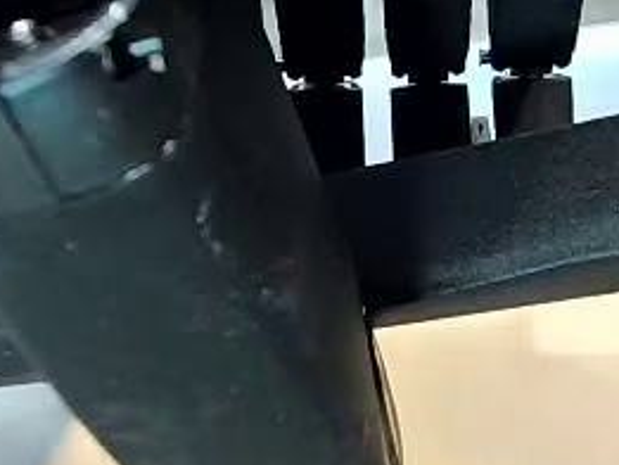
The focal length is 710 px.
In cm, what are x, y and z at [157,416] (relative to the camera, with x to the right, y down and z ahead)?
(-1.8, 2.2, 8.9)

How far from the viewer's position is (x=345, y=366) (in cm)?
9.2

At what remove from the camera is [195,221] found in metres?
0.068

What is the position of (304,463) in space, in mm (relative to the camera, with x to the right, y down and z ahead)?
(0, 32, 100)

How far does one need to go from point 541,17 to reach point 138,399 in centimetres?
8.1

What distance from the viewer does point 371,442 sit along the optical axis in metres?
0.104

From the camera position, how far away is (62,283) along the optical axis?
0.071m

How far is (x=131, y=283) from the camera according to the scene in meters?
0.072

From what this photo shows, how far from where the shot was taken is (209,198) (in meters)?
0.068

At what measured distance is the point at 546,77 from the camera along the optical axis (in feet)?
0.399

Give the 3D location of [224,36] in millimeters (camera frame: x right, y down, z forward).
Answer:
(-8, -18, 67)

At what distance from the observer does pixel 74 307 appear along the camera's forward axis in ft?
0.242

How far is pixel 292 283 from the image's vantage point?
8.0 cm
